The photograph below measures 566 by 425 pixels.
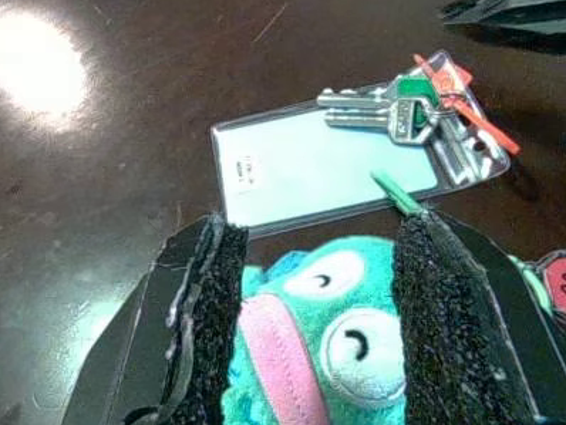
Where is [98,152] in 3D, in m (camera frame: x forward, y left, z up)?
(0.254, 0.082, 0.027)

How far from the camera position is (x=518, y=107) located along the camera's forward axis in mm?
230

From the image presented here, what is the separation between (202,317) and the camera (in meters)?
0.082

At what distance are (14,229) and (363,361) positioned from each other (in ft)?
0.533

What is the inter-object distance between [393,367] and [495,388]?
6.7 centimetres

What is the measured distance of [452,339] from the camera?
0.082m

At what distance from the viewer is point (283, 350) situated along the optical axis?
0.146m

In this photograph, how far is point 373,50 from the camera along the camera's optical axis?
0.263 metres

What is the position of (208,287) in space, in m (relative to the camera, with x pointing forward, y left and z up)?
(0.086, 0.011, -0.011)

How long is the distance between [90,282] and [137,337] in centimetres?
14.7

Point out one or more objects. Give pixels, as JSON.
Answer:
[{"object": "clear card sleeve", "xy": [327, 167]}]

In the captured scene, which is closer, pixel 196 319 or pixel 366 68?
pixel 196 319

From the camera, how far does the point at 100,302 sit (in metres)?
0.209

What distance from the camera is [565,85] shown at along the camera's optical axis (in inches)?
9.04

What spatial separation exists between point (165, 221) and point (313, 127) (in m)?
0.072

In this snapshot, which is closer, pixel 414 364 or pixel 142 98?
pixel 414 364

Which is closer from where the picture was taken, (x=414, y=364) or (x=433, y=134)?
(x=414, y=364)

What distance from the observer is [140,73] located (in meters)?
0.284
